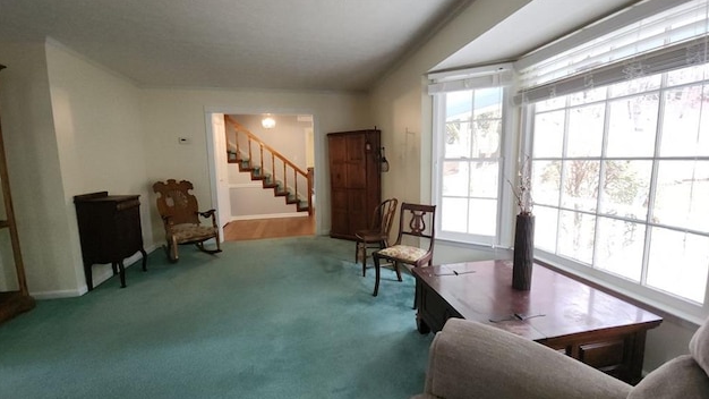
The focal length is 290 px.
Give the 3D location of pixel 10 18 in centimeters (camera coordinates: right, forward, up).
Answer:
(-252, 216, 132)

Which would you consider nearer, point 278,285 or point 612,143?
point 612,143

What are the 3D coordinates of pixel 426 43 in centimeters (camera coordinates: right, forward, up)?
(67, 275, 146)

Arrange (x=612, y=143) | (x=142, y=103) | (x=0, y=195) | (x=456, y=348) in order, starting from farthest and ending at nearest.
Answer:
(x=142, y=103), (x=0, y=195), (x=612, y=143), (x=456, y=348)

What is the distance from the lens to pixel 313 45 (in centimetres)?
283

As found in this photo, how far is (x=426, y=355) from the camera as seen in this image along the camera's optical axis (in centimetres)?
186

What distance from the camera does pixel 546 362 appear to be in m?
0.88

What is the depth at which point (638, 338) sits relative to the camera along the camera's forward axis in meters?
1.39

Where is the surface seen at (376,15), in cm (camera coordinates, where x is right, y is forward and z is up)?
(17, 223, 140)

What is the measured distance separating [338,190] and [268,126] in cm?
322

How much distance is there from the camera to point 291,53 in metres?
3.03

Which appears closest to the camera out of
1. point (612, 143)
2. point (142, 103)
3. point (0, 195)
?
point (612, 143)

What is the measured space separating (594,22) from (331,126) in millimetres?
3496

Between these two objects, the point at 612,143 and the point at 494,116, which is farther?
the point at 494,116

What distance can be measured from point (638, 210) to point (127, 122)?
5.16 meters

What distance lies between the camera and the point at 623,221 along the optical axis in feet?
5.93

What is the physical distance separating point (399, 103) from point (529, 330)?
9.37 feet

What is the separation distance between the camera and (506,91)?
2600mm

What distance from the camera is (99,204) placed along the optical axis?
282 centimetres

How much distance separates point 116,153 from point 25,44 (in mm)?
1269

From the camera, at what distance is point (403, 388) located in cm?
159

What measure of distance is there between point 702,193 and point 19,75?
4794mm

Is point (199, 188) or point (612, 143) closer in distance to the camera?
point (612, 143)
